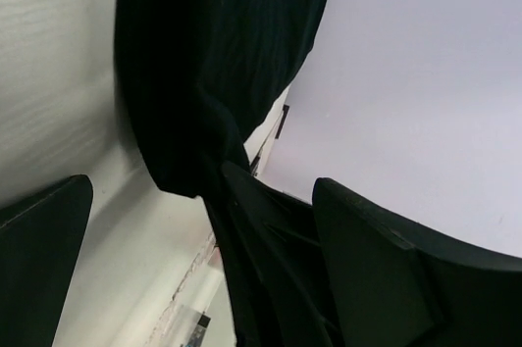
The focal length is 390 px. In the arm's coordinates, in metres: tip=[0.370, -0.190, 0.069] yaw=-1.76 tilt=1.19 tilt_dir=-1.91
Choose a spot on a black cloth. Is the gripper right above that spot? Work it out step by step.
Black cloth: pixel (201, 15)
Going straight down, the gripper lands at: (104, 146)
Offset right in the image: about 0.044 m
Offset up in the image: about 0.042 m
Image right, in the arm's axes = (cos(yaw), sin(yaw)) = (cos(-1.76), sin(-1.76)) = (-0.188, -0.982)
Image up, in the arm's axes = (-sin(yaw), cos(yaw)) = (0.982, -0.188)
Move = offset right * image right + offset up * image up = 0.044 * (-0.188, -0.982) + 0.042 * (0.982, -0.188) = (0.033, -0.051) m
Target = tip + move = (0.370, -0.190) + (0.033, -0.051) = (0.403, -0.241) m
Distance to move = sqrt(0.033^2 + (-0.051)^2) = 0.061 m
Lined up (within 0.02 m)? 0.061 >= 0.02, so no
